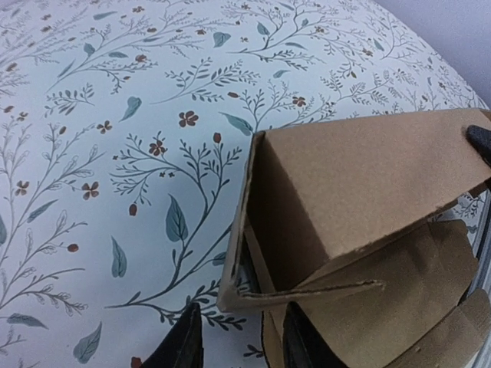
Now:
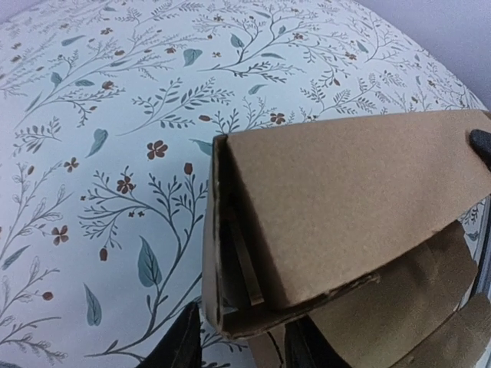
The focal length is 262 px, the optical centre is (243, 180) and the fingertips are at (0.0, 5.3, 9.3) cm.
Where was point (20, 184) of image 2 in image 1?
[51, 142]
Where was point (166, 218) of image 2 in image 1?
[194, 179]
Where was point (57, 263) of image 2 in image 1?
[85, 216]
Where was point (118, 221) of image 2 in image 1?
[149, 180]
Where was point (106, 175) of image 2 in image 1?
[139, 138]
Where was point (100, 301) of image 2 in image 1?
[126, 253]
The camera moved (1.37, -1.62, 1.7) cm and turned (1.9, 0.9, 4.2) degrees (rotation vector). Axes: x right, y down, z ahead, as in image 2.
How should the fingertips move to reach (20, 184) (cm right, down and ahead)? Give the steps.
Match in image 1: (51, 142)
Lens distortion: too large to triangulate
Estimated depth: about 15.2 cm
Right of the camera: about -17.3 cm
Down from the camera: about 0.3 cm
From the fingertips = (right, down, depth) - fingertips = (-17.3, 0.3, 15.2) - (0.0, 5.3, 9.3) = (-17.3, -5.0, 5.9) cm
Between the fingers? no
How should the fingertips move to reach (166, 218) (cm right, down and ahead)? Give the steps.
Match in image 1: (194, 179)
Lens distortion: small
Without the rotation = (194, 179) rotated by (-1.9, -0.9, -4.2) degrees = (190, 191)
Disparity in y = 191 - 218 = -27 px
Pixels from centre = 191 - 180 = 11 px
Depth = (focal length * move down - pixels from centre * move ahead) / disparity = (262 * (-1.62) - 11 * 1.7) / (-27) = (-424.44 - 18.7) / (-27) = -443.14 / (-27) = 16.4 cm
Right of the camera: about -5.0 cm
Down from the camera: about 2.5 cm
From the fingertips = (right, down, depth) - fingertips = (-5.0, 2.5, 16.4) - (0.0, 5.3, 9.3) = (-5.0, -2.8, 7.1) cm
Between the fingers? no
